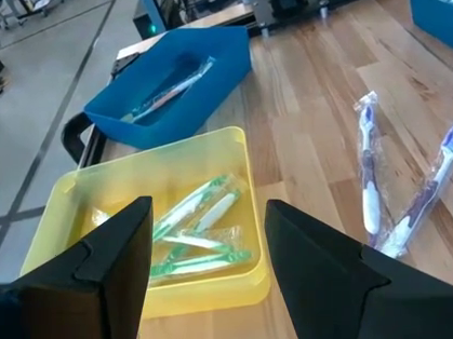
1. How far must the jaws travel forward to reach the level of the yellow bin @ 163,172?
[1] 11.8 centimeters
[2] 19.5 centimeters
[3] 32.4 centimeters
[3]
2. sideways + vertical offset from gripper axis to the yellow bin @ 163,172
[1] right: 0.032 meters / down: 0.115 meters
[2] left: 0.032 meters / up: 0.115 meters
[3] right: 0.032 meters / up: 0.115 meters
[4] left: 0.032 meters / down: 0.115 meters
[4]
